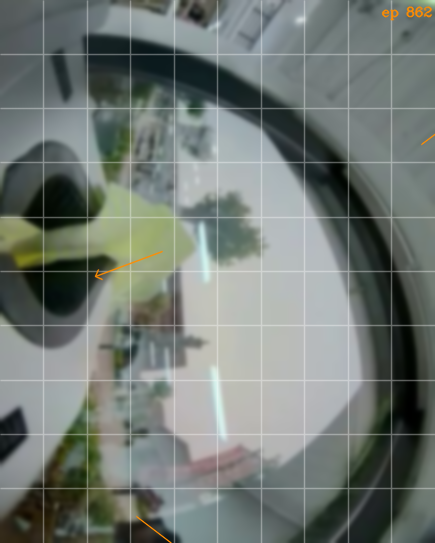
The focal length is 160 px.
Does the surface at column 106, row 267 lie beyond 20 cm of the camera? No
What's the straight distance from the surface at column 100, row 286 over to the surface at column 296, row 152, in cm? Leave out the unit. 111.5
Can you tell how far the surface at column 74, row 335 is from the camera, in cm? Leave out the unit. 7.1
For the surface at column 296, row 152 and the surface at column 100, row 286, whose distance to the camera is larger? surface at column 296, row 152
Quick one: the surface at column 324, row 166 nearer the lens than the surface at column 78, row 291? No
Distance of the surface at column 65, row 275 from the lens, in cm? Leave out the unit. 8.1
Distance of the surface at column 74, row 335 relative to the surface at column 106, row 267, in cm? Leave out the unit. 4.5
